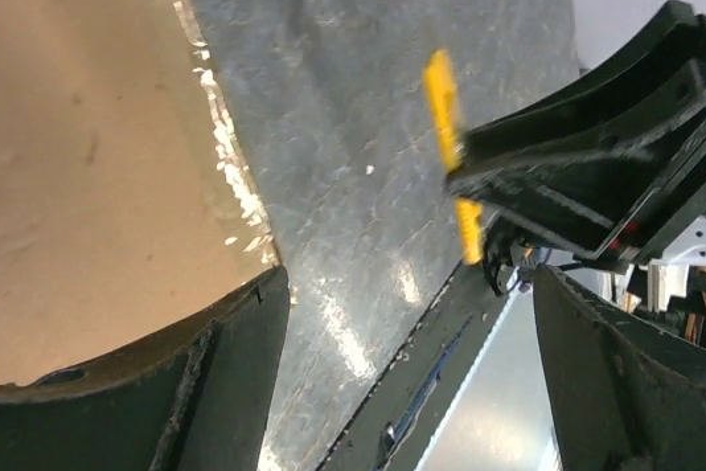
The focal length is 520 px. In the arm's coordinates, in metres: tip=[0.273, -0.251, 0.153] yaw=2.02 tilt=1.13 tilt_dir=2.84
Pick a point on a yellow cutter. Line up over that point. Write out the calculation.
Yellow cutter: at (439, 81)
Spot straight below the gripper: (183, 234)
Error right in the image ≈ 0.074 m
Error up in the image ≈ 0.062 m
Image right, in the arm's axes = (cos(yaw), sin(yaw)) = (cos(2.02), sin(2.02)) = (-0.434, 0.901)
Image up, in the arm's axes = (-sin(yaw), cos(yaw)) = (-0.901, -0.434)
Move = error right × image right + error up × image up = 0.074 × (-0.434, 0.901) + 0.062 × (-0.901, -0.434) = (-0.088, 0.040) m
Goal = tip + move = (0.273, -0.251) + (-0.088, 0.040) = (0.185, -0.211) m
Distance to move = √((-0.088)² + 0.040²) = 0.097 m
Lined up to begin with (within 0.02 m)? 0.097 ≥ 0.02, so no
